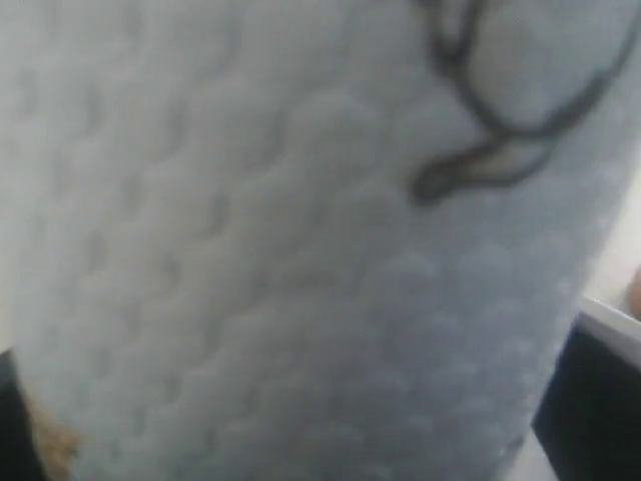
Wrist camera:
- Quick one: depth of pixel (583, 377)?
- 3.2 inches
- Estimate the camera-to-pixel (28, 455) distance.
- 2.5 inches
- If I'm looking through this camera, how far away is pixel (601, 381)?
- 3.1 inches
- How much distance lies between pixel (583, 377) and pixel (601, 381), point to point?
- 0.1 inches
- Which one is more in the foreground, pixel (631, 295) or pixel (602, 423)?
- Pixel (602, 423)
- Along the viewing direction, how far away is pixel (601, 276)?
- 15.0 inches
